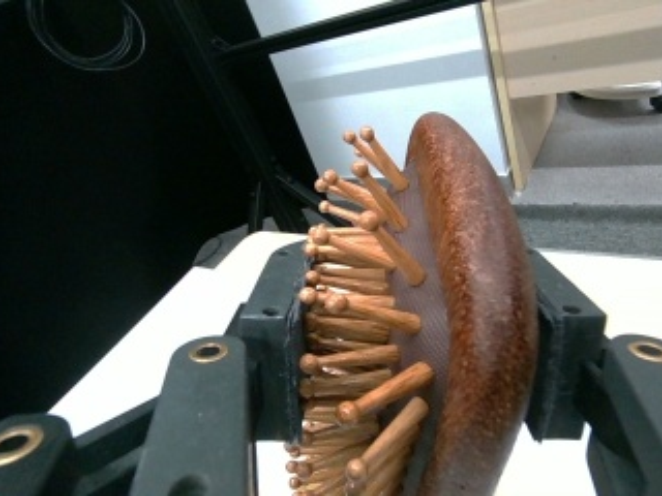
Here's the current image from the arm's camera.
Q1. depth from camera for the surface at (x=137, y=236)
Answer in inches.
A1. 55.5 inches

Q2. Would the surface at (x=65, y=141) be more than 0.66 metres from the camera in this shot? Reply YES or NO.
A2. YES

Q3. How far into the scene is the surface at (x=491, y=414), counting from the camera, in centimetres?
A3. 6.5 centimetres

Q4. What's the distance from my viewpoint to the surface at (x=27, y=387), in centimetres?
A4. 123.2 centimetres

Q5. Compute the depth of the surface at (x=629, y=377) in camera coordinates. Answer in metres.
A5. 0.064 metres

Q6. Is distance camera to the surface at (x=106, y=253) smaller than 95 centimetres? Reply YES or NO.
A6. NO

